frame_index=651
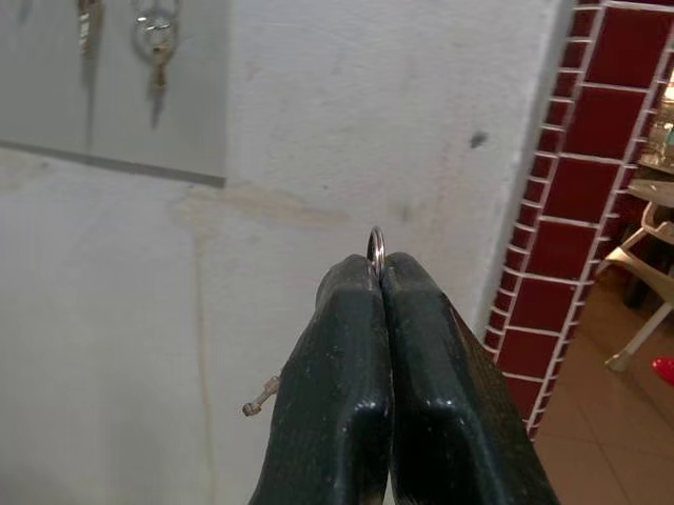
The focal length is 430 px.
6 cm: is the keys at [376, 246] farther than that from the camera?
Yes
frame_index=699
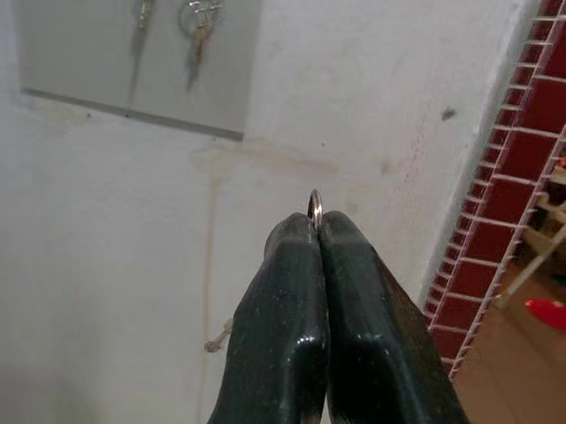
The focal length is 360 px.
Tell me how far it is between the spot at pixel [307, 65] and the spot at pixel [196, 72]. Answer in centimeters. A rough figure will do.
13 cm
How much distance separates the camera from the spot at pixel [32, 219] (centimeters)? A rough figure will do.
55 cm
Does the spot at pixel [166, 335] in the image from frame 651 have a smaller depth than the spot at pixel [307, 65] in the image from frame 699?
No
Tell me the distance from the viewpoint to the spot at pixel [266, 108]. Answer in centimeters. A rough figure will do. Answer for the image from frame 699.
42 cm
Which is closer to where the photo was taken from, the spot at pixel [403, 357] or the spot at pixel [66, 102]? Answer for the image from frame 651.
The spot at pixel [403, 357]
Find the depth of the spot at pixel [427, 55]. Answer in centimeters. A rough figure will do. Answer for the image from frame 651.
36 cm
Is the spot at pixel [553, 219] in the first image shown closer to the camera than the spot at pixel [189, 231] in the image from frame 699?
Yes
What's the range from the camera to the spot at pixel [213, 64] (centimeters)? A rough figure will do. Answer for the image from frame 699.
41 cm
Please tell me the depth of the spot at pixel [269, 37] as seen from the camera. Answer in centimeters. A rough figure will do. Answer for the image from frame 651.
38 cm
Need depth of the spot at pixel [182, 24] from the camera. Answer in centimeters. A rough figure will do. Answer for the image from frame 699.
40 cm
